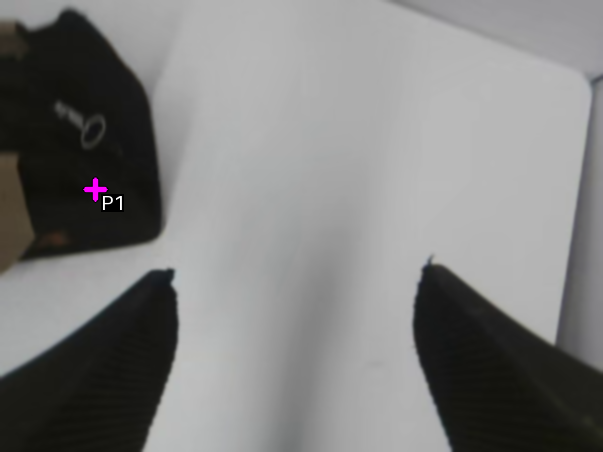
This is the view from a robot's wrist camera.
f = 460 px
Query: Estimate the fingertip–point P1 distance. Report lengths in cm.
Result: 30.9
